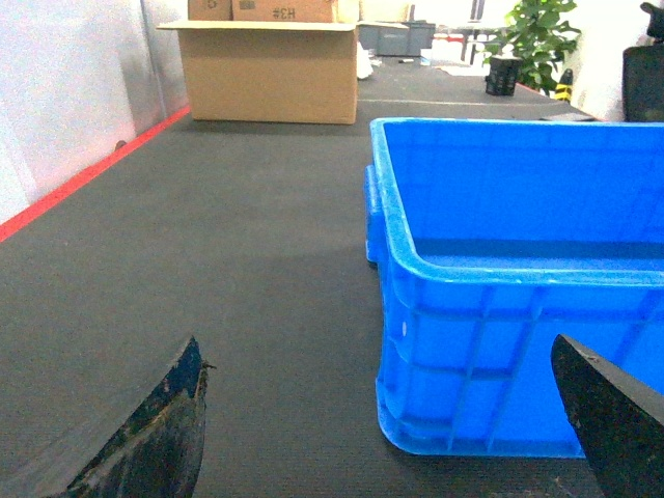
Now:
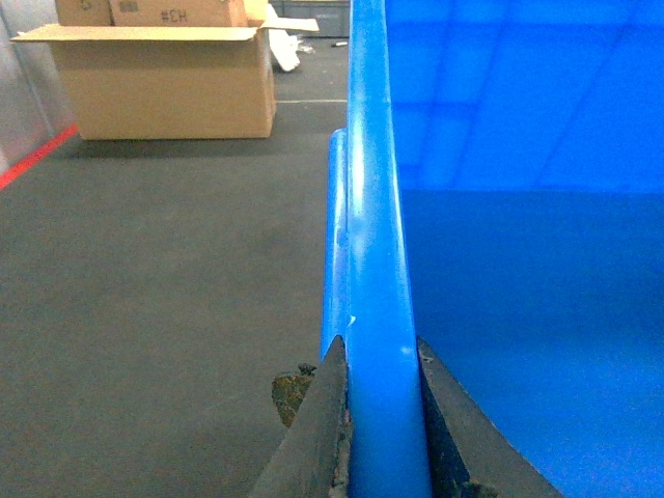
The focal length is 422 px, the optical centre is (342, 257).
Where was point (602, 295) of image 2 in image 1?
out of view
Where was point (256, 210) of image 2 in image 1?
[352, 171]
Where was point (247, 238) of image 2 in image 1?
[348, 189]
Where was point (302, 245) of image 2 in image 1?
hidden
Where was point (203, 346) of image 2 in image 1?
[327, 251]
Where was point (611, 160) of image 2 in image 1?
out of view
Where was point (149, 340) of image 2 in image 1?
[281, 246]
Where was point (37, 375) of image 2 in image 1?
[198, 260]
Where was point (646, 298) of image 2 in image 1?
out of view
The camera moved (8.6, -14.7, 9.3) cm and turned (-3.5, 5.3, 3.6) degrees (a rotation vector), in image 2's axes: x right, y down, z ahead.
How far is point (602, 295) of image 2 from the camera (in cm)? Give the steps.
Same point in image 1: out of view, so can't triangulate
Estimated depth ≈ 28.9 cm
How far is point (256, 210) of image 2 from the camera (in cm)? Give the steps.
Same point in image 1: (352, 171)
Lens distortion: small
Without the rotation = (352, 171) rotated by (3.5, -5.3, -3.6) degrees = (306, 144)
Disparity in y = 144 - 210 = -66 px
Pixels from centre = 144 - 257 = -113 px
Depth = (focal length · move down - pixels from centre · move ahead) / disparity = (422 · (-14.7) - (-113) · 9.3) / (-66) = (-6203.4 - (-1050.9)) / (-66) = -5152.5 / (-66) = 78.1 cm
